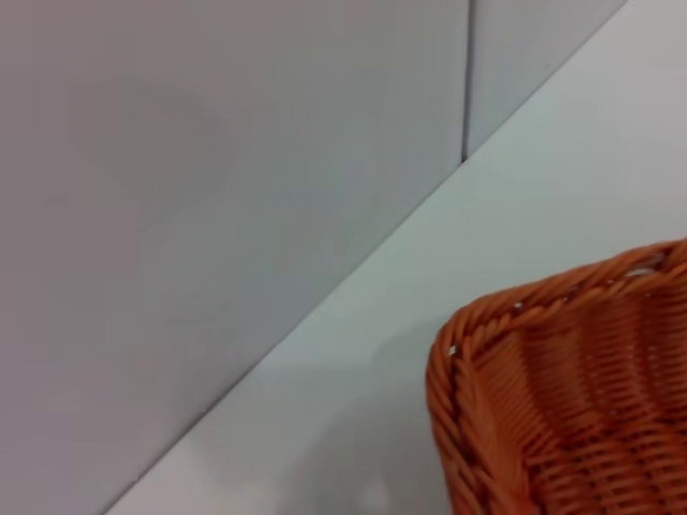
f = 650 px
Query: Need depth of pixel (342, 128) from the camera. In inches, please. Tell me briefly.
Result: Depth: 10.3 inches.
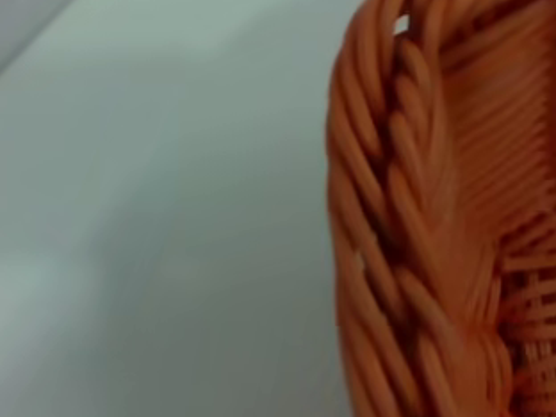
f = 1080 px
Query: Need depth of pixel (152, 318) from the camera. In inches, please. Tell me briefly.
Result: Depth: 10.1 inches.
